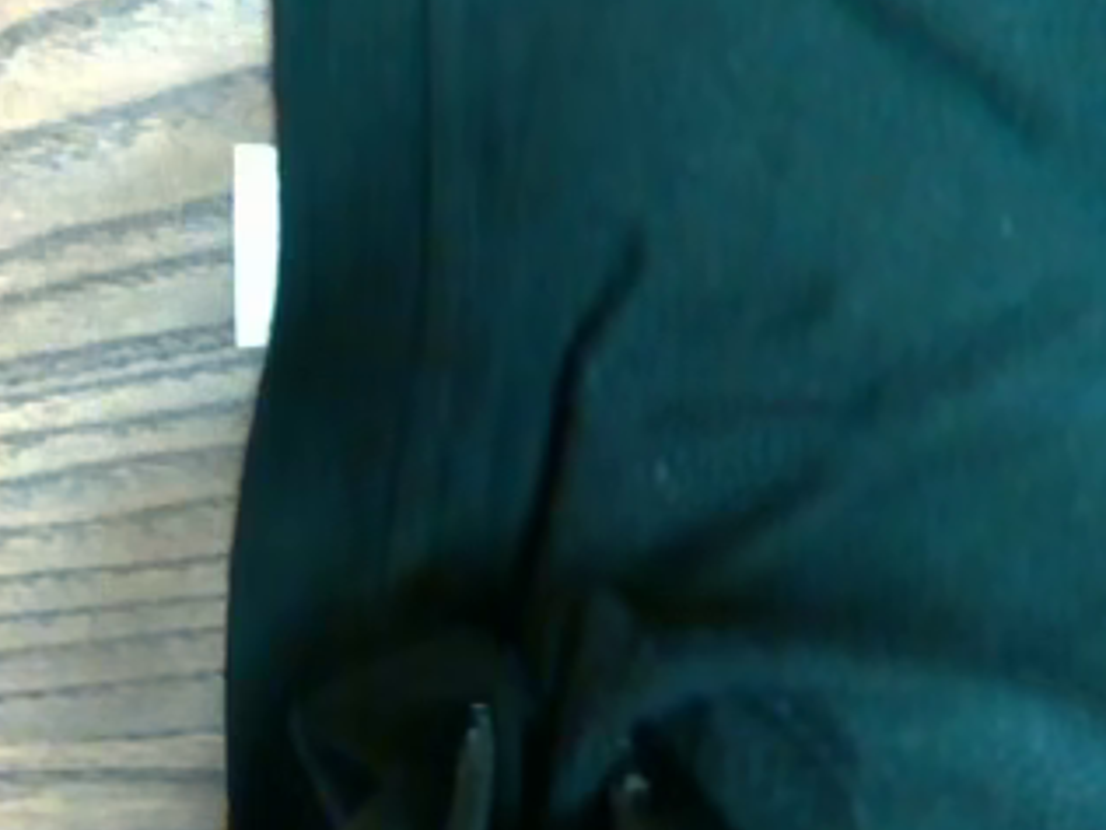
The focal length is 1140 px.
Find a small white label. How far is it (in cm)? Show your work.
Position in the image: (250, 159)
Edge pixels: (255, 145), (255, 344)
Apparent size = 344 - 145 = 199 px
True size ≈ 2.6 cm
Depth = focal length × true size / apparent size = 1140 × 2.6 / 199 = 14.9 cm
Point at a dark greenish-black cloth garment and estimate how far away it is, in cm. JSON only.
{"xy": [950, 569], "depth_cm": 15.9}
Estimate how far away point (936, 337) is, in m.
0.156
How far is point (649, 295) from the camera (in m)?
0.154
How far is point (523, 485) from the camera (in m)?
0.155
